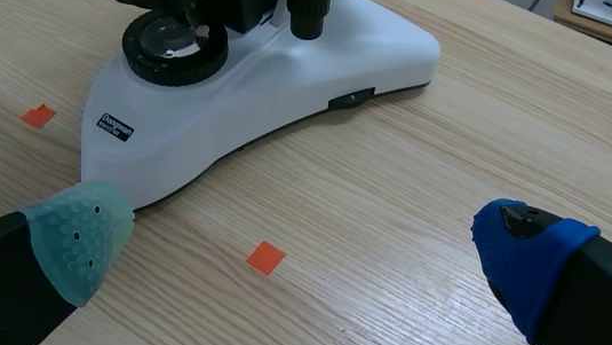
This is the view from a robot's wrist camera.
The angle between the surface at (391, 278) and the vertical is 90 deg.
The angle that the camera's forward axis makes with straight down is 35 deg.
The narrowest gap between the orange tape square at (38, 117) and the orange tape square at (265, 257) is 197 millimetres.
